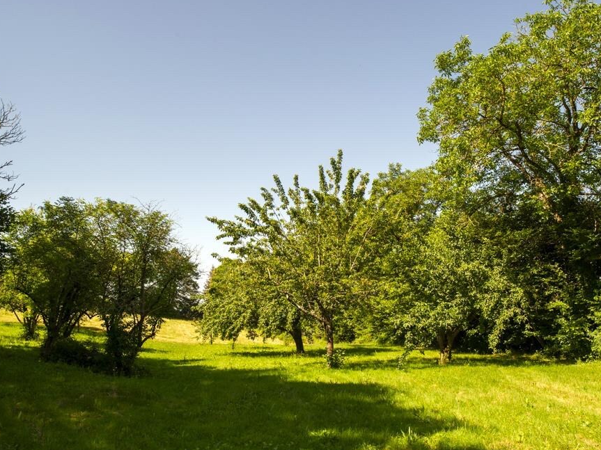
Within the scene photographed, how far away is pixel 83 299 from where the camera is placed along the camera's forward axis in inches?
664

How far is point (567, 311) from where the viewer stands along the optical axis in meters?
21.4

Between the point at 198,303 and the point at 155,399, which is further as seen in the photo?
the point at 198,303

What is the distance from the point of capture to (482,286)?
65.7 feet

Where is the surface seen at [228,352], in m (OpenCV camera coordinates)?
(-5.74, 10.37, 29.79)

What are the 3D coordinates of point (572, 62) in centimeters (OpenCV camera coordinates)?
(1450, -861, 1994)

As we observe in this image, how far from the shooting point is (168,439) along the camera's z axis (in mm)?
8238

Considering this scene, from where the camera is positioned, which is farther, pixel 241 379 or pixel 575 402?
pixel 241 379

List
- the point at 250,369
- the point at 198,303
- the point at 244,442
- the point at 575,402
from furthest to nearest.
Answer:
the point at 198,303, the point at 250,369, the point at 575,402, the point at 244,442

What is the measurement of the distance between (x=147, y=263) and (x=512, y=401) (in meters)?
14.5

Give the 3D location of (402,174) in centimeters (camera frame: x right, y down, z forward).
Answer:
(1305, -638, 4789)

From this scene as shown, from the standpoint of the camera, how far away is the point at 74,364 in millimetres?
16045

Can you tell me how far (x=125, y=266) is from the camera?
52.9ft

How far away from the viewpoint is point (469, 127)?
890 inches

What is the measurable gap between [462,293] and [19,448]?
18796mm

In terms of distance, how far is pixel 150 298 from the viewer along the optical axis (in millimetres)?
16045

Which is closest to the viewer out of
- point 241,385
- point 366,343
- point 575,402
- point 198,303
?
point 575,402

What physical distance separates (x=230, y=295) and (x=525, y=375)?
1632cm

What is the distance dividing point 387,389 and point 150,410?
800cm

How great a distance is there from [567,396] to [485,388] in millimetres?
2529

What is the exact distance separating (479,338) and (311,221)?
61.7 feet

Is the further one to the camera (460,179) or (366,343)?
(366,343)

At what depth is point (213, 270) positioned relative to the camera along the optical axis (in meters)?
32.2
